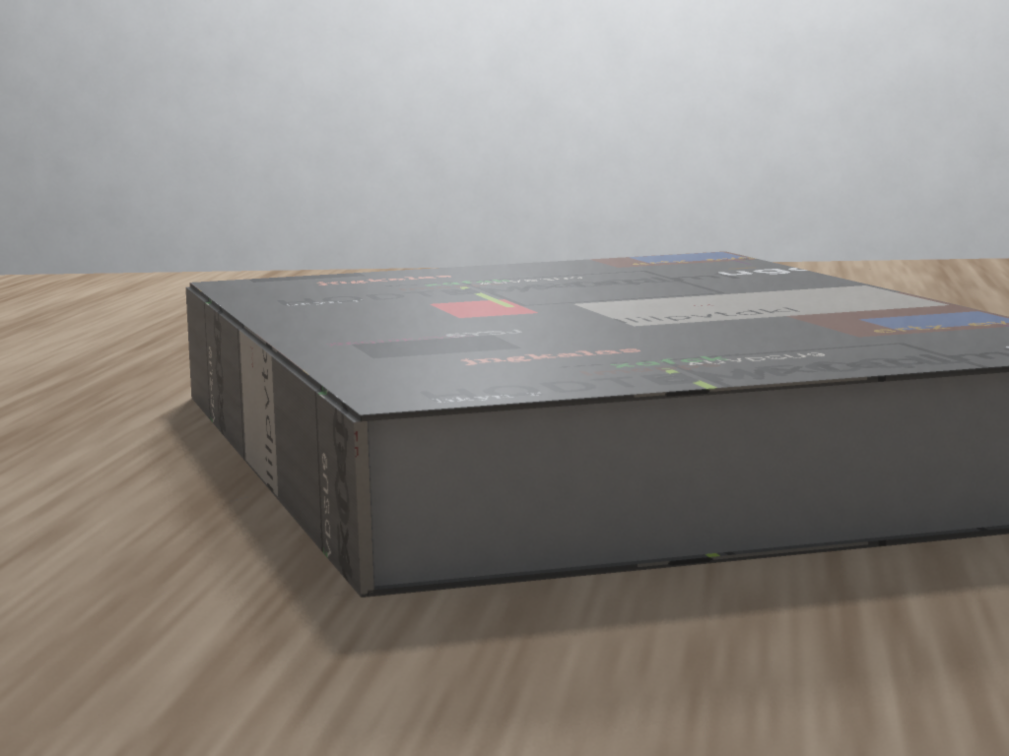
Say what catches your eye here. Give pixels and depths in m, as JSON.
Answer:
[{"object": "book", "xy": [603, 414], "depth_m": 0.320}]

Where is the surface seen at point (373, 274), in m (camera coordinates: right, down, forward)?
(-0.031, -0.024, 0.500)

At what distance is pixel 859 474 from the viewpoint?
0.333m

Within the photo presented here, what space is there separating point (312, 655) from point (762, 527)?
0.267 feet

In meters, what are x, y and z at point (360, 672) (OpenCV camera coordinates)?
(-0.019, 0.038, 0.275)

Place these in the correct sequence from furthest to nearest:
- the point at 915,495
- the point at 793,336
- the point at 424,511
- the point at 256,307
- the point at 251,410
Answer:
1. the point at 256,307
2. the point at 251,410
3. the point at 793,336
4. the point at 915,495
5. the point at 424,511

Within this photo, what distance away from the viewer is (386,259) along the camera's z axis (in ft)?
9.727

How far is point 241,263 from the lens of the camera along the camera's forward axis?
3.009m

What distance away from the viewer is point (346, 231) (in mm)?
2971

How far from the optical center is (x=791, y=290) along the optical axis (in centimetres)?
44.2

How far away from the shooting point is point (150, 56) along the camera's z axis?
9.806 feet

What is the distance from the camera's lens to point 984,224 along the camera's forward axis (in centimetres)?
279.1

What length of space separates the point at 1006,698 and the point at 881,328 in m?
0.135

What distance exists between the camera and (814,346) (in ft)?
1.190

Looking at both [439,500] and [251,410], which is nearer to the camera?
[439,500]

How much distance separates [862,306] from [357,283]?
0.124 m

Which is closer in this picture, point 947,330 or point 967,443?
point 967,443

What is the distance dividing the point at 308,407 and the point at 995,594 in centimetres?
11.2
